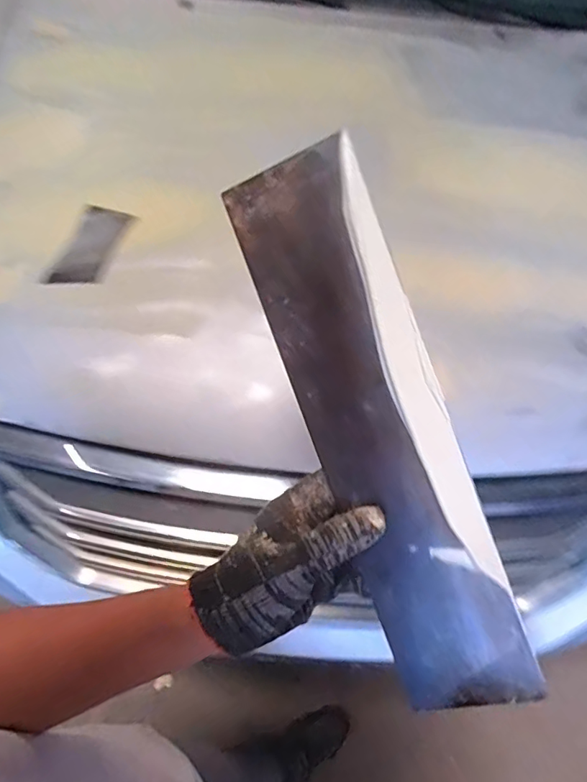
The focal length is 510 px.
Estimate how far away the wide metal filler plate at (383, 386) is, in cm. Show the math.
Opposite edges: (284, 158), (482, 704)
Real size ≈ 36.1 cm
Size in the image = √((482 - 284)² + (704 - 158)²) = 581 px
Distance from the camera = focal length × real size / size in the image = 510 × 36.1 / 581 = 31.7 cm
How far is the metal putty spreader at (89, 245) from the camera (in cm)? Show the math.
Opposite edges: (43, 282), (136, 218)
Real size ≈ 14.0 cm
Size in the image = √((136 - 43)² + (282 - 218)²) = 113 px
Distance from the camera = focal length × real size / size in the image = 510 × 14.0 / 113 = 63.2 cm
